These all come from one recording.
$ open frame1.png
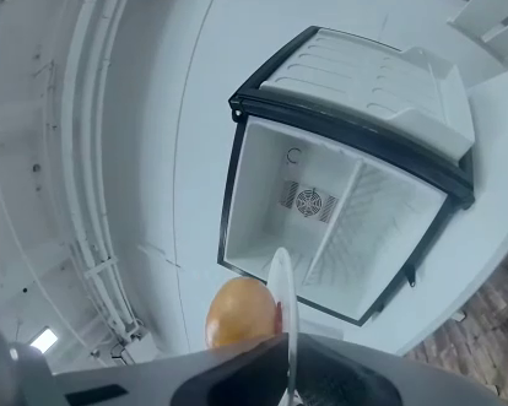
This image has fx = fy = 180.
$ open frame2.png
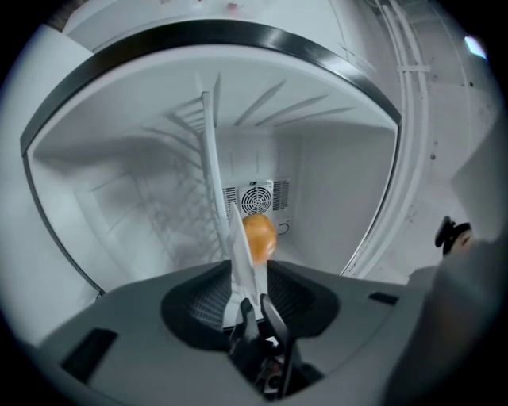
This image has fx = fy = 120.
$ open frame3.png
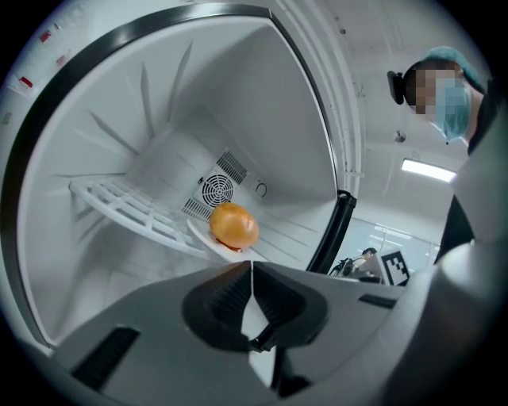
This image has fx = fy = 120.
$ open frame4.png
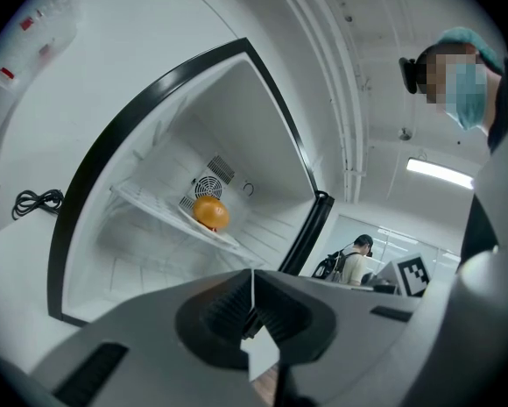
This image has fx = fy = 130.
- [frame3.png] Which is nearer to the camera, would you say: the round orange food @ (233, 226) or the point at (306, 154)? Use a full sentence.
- When the round orange food @ (233, 226) and the point at (306, 154) are compared by distance to the camera, the closer is the round orange food @ (233, 226).
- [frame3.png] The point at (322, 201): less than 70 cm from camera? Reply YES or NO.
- YES
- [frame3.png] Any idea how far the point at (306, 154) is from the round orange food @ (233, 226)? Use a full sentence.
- Measured in 3D, the distance from the point at (306, 154) to the round orange food @ (233, 226) is 19.3 cm.
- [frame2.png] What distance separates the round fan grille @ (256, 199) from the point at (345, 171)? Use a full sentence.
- A string stretched from the round fan grille @ (256, 199) to the point at (345, 171) would measure 20.8 cm.
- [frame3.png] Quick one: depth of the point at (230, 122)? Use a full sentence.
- The depth at the point at (230, 122) is 24.1 cm.
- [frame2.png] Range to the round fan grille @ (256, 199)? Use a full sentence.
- The camera sees the round fan grille @ (256, 199) at a depth of 30.4 cm.
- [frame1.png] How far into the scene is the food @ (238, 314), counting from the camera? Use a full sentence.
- From where the picture was taken, the food @ (238, 314) is about 12.9 cm away.
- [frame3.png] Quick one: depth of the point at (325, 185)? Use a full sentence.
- The depth of the point at (325, 185) is 26.1 cm.
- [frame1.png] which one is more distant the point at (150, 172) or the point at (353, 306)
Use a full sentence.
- Out of the point at (150, 172) and the point at (353, 306), the one further from the camera is the point at (150, 172).
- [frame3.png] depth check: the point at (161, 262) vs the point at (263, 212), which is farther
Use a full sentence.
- Between the point at (263, 212) and the point at (161, 262), the one that lies farther from the camera is the point at (263, 212).
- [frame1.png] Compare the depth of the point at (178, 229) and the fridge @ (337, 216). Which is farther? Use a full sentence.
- From the camera's viewpoint, the farther of the point at (178, 229) and the fridge @ (337, 216) is the point at (178, 229).
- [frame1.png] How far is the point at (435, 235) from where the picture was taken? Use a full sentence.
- The z-distance from the camera to the point at (435, 235) is 26.5 cm.
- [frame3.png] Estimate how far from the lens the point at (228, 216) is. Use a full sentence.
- The distance between the camera and the point at (228, 216) comes out to 15.2 cm.
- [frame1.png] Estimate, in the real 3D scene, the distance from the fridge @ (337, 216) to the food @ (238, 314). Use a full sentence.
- Between the fridge @ (337, 216) and the food @ (238, 314), the distance is 32.7 cm.
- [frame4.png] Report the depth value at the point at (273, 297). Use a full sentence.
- The camera is separated from the point at (273, 297) by 7.9 cm.
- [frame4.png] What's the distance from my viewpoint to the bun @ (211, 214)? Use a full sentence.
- The bun @ (211, 214) appears at a camera distance of 25.5 cm.
